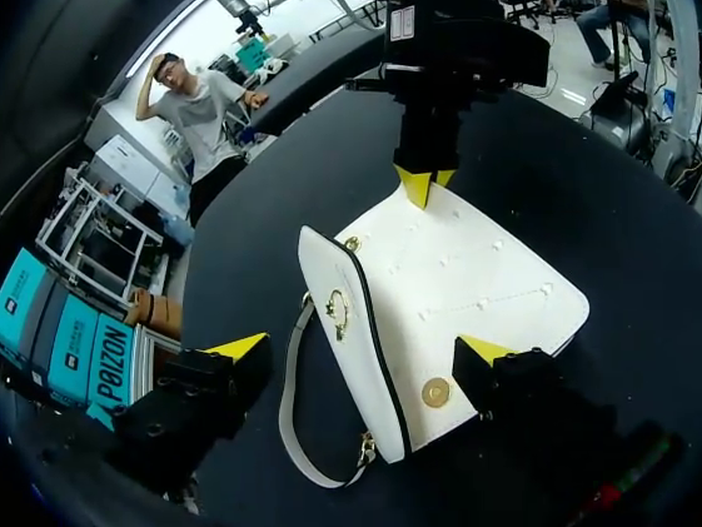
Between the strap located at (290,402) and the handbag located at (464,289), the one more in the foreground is the handbag.
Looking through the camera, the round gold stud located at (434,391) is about thirteen centimetres away.
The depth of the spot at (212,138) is one hundred twenty-seven centimetres.
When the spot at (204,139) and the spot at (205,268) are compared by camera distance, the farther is the spot at (204,139).
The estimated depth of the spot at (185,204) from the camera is three hundred eighty-one centimetres.
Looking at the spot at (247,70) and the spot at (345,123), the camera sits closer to the spot at (345,123).
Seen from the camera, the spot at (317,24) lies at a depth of three hundred eight centimetres.
